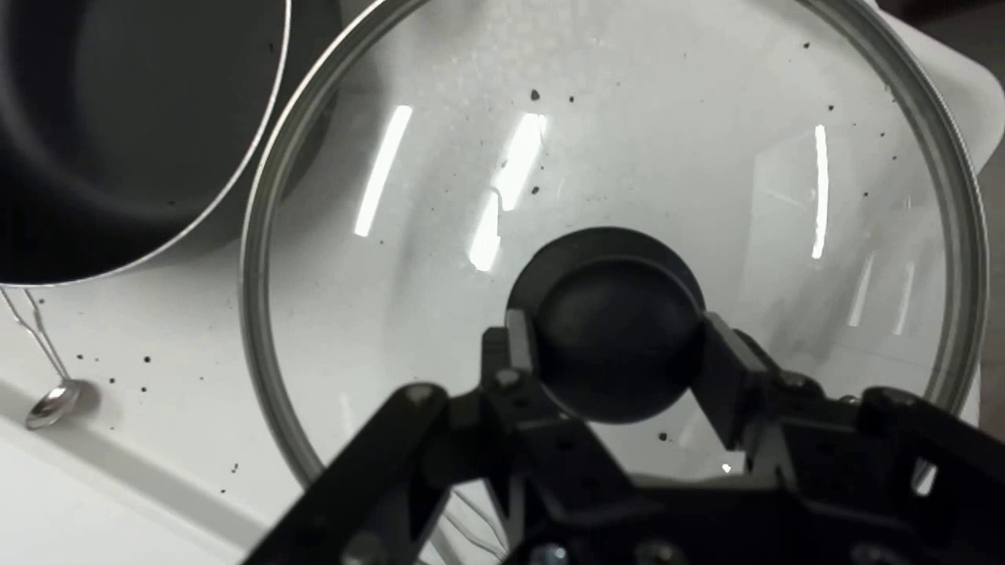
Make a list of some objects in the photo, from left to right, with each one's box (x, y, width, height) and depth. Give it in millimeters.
- metal spoon: [0, 288, 82, 142], 375 mm
- black pot: [0, 0, 342, 285], 355 mm

